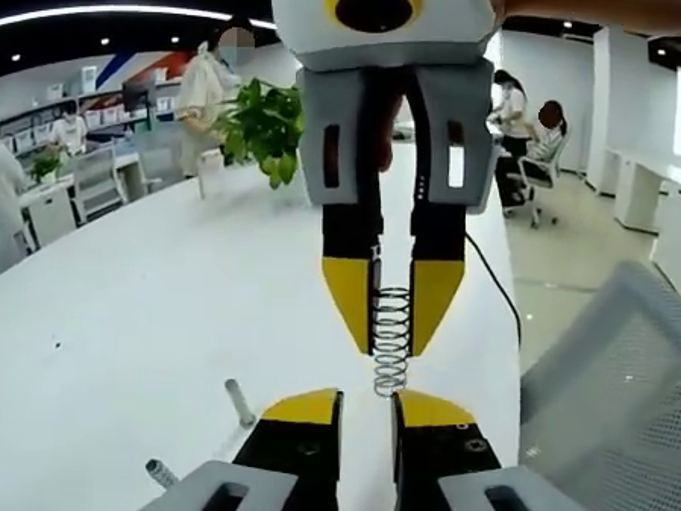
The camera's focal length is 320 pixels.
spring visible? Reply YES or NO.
YES

